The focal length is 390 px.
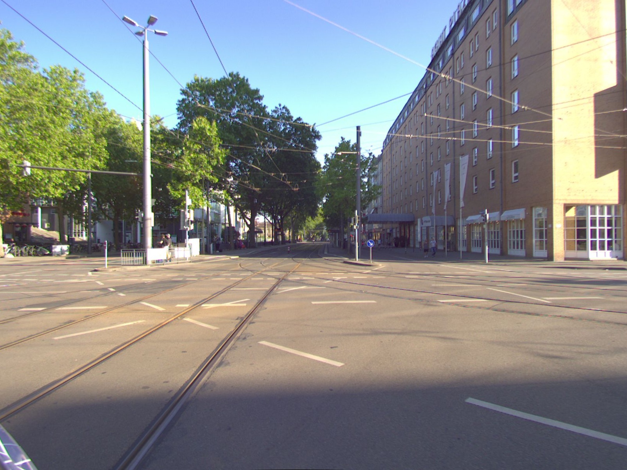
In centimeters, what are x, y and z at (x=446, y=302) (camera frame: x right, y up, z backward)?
(318, -158, -947)

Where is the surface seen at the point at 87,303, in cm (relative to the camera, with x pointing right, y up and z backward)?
(-575, -168, -975)

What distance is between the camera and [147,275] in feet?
59.8

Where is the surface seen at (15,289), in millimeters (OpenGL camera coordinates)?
(-9975, -1779, -12789)

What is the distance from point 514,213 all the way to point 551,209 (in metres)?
4.40

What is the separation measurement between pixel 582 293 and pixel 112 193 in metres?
48.3

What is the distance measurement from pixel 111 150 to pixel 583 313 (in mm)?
50162

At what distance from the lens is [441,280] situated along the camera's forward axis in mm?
15017

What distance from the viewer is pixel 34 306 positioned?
9094 millimetres

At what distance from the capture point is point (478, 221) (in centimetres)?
3829

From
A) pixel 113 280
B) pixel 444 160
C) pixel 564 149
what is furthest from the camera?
pixel 444 160

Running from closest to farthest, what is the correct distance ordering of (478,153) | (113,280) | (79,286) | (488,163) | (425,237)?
(79,286) → (113,280) → (488,163) → (478,153) → (425,237)

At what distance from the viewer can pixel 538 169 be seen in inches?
1133

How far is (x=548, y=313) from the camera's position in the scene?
807 centimetres

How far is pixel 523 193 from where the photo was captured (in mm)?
30845

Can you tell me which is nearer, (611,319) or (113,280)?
(611,319)

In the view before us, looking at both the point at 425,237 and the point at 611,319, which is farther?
the point at 425,237

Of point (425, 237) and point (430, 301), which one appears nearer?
point (430, 301)

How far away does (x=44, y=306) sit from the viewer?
9.10 m

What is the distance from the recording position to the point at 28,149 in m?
29.6

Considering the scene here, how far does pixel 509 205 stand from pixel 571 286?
22.2m

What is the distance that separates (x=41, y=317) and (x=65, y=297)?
3.38 metres

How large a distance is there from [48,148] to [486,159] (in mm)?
38369
